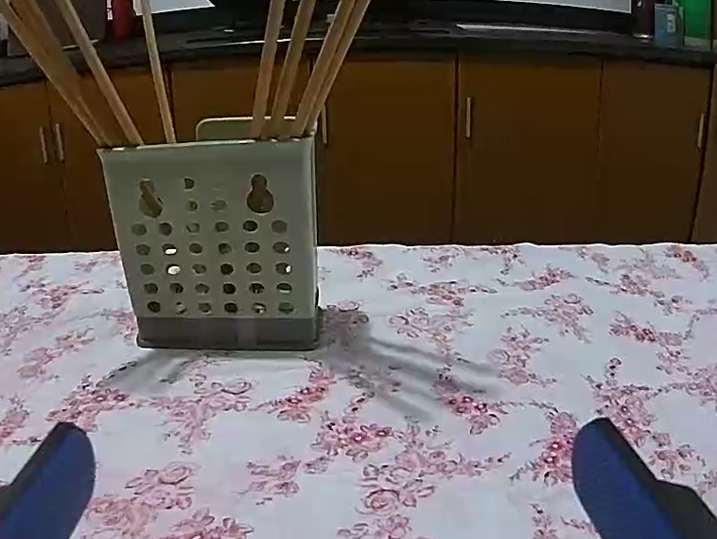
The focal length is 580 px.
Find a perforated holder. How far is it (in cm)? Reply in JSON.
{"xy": [215, 220], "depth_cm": 34.9}
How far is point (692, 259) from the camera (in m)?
0.507
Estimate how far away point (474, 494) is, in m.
0.264
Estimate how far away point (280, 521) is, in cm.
25.4
